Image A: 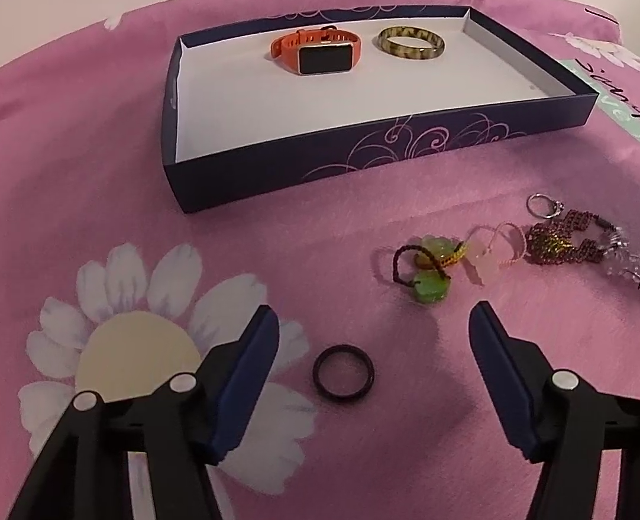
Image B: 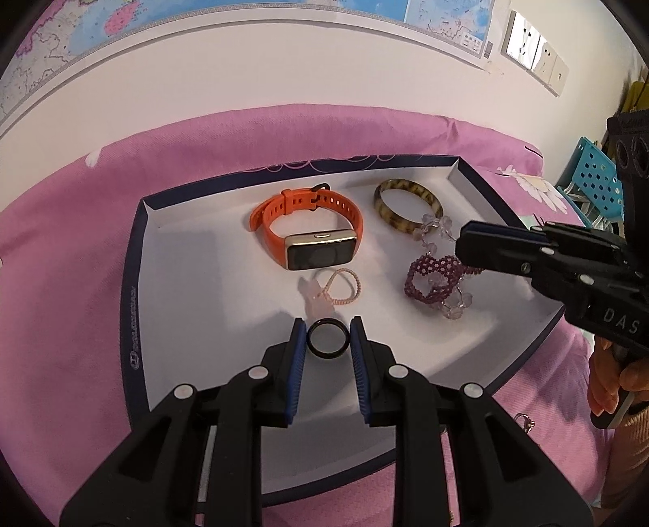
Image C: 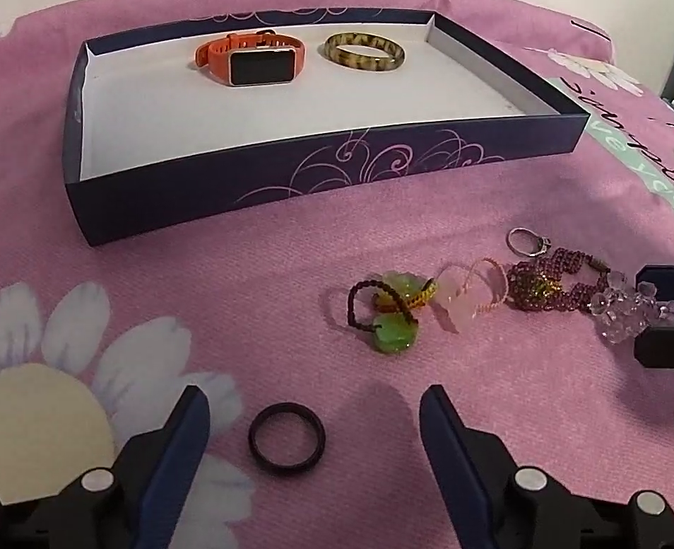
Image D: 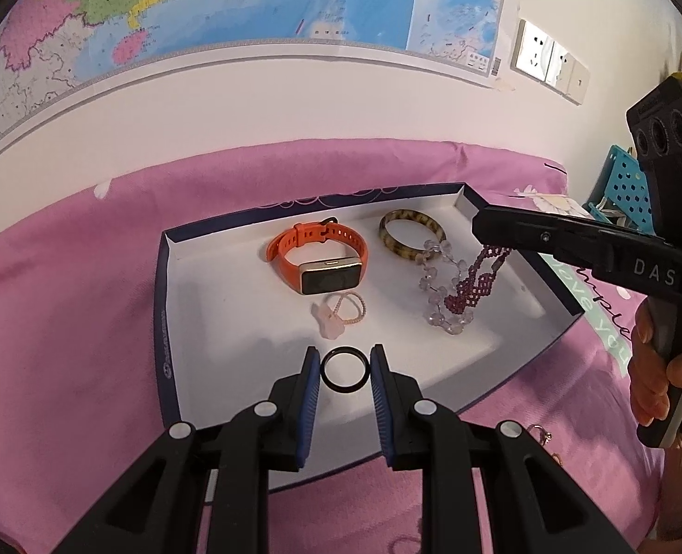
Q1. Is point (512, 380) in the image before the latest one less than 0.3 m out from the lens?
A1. yes

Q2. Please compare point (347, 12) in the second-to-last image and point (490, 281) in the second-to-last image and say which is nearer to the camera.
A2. point (490, 281) in the second-to-last image

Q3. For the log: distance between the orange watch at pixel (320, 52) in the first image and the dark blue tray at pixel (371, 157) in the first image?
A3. ~0.113 m

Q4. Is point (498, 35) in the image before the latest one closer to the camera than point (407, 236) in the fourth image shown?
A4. no

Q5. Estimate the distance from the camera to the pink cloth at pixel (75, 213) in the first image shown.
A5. ~0.181 m

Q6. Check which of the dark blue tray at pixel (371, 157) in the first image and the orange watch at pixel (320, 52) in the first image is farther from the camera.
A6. the orange watch

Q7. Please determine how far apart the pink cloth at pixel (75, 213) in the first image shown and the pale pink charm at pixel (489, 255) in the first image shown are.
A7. ~0.229 m

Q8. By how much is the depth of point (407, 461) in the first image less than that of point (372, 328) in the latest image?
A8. 0.075 m

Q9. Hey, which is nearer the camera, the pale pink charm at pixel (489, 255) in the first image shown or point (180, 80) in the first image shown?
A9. the pale pink charm at pixel (489, 255) in the first image shown

